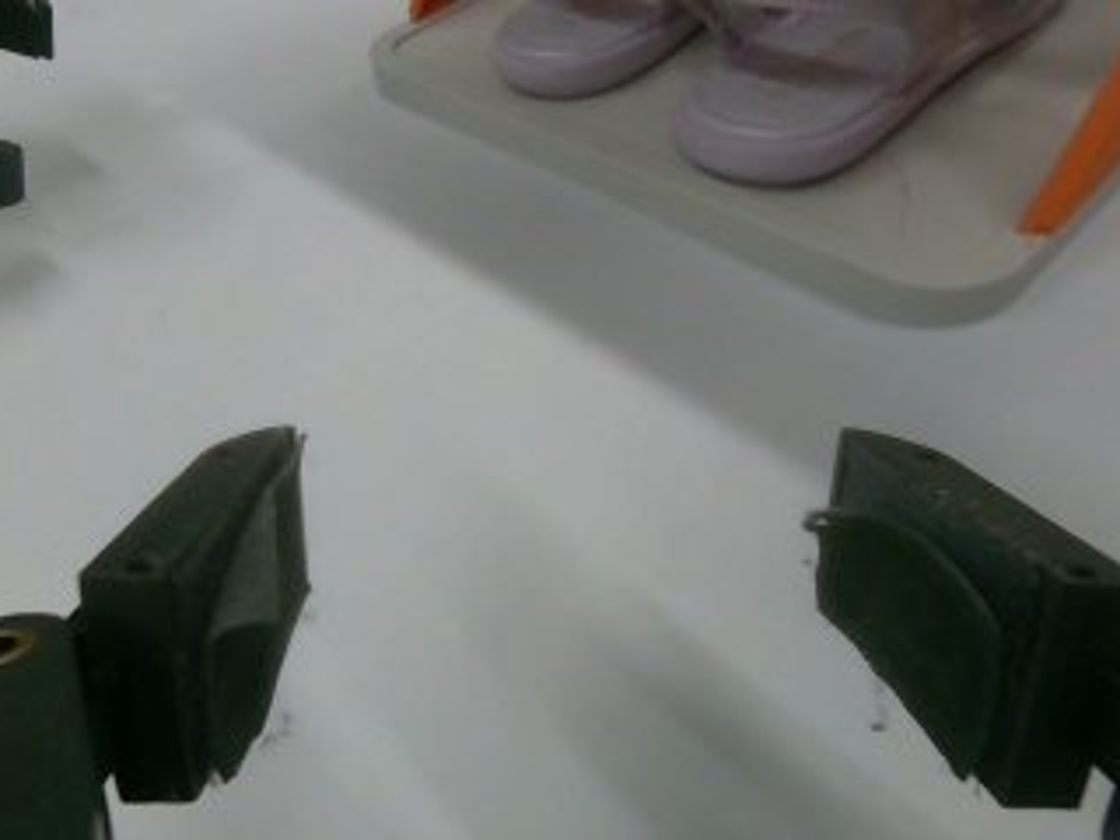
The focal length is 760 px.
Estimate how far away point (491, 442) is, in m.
0.180
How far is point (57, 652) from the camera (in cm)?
6.2
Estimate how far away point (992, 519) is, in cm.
7.4
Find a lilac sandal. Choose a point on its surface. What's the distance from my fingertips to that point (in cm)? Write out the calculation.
Where the fingertips would meet: pixel (552, 464), depth ~ 11.2 cm
Lilac sandal: pixel (572, 43), depth ~ 24.3 cm
Forward = object depth - fingertip depth = 24.3 - 11.2 = 13.1 cm
Right of the fingertips ~ 1.7 cm
Down from the fingertips ~ -12.7 cm
Distance = sqrt(forward**2 + right**2 + down**2) = sqrt(13.1**2 + 1.7**2 + (-12.7)**2) = 18.3 cm
